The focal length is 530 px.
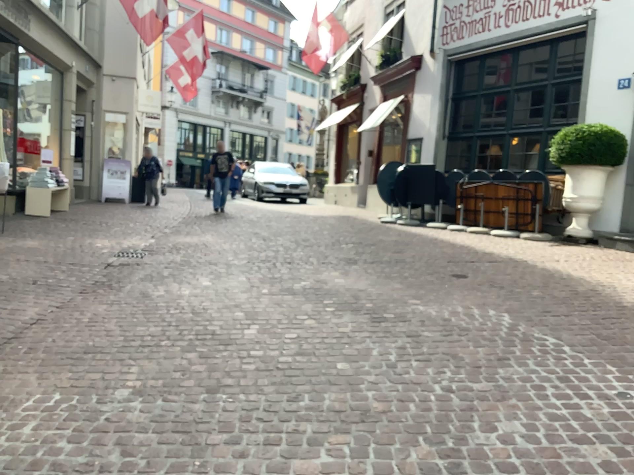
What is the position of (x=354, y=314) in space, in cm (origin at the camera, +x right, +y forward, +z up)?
(33, 422, -61)

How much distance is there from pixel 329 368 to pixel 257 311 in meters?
1.23

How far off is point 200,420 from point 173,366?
721 mm

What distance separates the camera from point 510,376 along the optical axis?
3.05m

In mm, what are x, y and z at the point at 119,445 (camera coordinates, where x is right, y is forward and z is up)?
(-854, 2359, -920)

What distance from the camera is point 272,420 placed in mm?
2559

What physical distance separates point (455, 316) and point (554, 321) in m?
0.73

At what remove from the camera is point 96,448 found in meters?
2.34

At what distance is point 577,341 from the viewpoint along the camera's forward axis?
3615 mm

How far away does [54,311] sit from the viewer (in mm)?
4250

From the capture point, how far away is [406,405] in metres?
2.72

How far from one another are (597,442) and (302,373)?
1.52 metres

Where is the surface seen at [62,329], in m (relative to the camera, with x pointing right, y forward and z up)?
(-1.81, 3.87, -0.66)

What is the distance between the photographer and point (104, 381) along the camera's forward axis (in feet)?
9.88

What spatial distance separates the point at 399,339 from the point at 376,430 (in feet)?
4.07

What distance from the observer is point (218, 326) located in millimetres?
3906

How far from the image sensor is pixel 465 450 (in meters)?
2.32
